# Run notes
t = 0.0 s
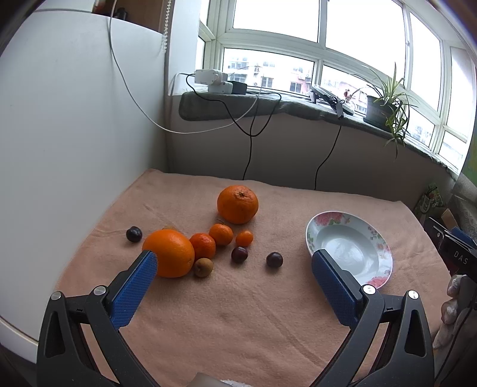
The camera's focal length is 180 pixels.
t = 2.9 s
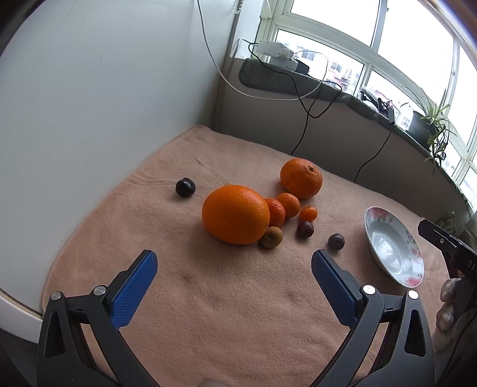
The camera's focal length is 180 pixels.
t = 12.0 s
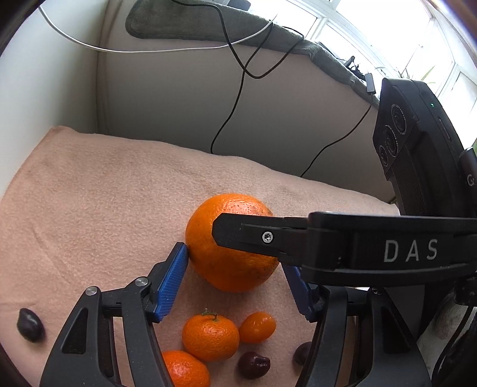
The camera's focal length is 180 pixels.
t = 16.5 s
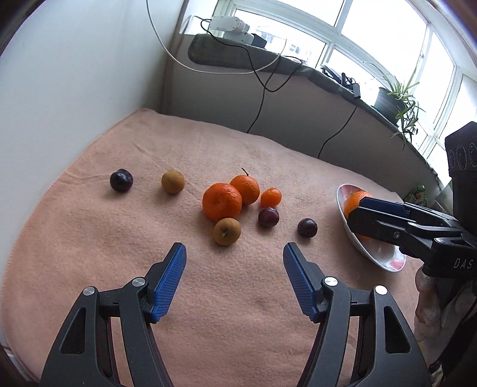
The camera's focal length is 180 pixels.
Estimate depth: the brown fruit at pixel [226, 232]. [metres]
0.165m

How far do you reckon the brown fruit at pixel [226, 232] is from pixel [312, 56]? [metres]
1.357m

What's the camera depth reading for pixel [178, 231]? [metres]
0.170m

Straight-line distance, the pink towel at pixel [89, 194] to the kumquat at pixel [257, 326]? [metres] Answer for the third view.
0.179m

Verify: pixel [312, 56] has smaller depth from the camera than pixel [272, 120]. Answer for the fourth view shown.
No

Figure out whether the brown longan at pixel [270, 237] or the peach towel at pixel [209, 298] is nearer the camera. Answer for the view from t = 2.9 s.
The peach towel

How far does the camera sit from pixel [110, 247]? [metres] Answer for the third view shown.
0.116m

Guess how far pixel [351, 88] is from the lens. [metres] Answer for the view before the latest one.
0.272m

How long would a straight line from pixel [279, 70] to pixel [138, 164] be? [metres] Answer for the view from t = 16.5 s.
0.403m

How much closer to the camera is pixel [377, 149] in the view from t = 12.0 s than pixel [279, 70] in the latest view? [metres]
0.254m

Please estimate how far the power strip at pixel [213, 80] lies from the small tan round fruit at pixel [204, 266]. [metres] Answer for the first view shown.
0.492m

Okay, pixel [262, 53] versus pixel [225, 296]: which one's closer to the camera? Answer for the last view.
Pixel [225, 296]

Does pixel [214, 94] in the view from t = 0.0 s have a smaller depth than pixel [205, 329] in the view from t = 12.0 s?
No

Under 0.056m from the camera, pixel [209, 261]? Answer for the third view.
No

